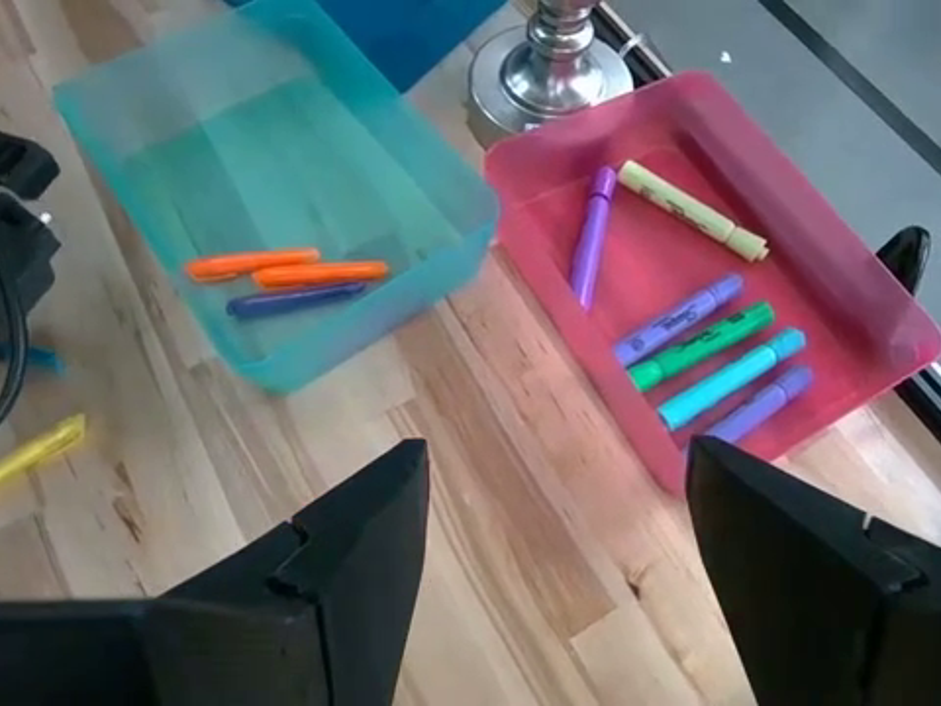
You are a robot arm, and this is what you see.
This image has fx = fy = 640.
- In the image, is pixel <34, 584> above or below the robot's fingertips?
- Below.
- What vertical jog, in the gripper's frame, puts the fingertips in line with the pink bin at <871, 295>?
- Down by 5.3 cm.
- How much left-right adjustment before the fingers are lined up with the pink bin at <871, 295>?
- Right by 22.6 cm.
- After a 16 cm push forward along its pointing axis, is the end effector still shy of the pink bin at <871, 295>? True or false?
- True.
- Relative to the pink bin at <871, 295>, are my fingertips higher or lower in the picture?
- Lower.
